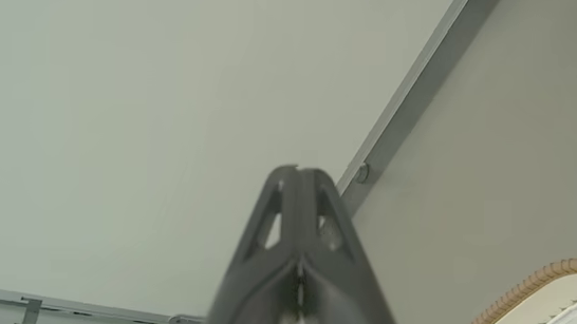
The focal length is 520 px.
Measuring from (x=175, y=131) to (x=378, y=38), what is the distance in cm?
32.4

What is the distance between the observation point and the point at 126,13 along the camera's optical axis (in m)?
0.651

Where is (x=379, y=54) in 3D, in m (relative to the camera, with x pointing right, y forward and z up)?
(0.132, 0.745, 0.156)

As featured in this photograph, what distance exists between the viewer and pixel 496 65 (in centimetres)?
72.1

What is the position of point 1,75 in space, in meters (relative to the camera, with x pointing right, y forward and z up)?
(-0.376, 0.668, 0.114)

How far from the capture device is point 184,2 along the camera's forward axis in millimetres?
655

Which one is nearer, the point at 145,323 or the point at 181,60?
the point at 181,60

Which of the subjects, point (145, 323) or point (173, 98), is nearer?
point (173, 98)

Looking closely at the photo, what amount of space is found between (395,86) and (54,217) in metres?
0.574

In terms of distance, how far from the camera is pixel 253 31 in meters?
0.694

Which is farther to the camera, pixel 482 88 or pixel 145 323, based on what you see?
pixel 145 323

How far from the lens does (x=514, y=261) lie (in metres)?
0.620

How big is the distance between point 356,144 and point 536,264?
33.1 cm

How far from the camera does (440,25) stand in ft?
2.405

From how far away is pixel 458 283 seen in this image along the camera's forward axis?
68.9 cm

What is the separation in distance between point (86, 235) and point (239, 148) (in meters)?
0.300

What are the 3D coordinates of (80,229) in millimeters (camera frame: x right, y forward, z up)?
(-338, 848, -110)

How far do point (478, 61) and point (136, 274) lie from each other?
0.671 metres

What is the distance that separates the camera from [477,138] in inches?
28.43

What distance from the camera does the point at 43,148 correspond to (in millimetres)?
745

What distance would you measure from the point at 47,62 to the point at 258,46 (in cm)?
27.9
